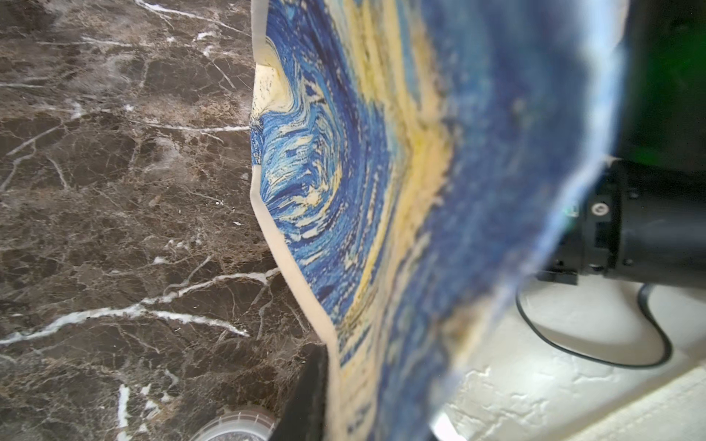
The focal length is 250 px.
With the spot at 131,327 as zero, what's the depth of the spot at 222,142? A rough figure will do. Something like 7 centimetres.
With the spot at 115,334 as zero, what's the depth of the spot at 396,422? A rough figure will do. Something like -13 centimetres.
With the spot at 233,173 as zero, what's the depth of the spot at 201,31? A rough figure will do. Something like 5 centimetres.
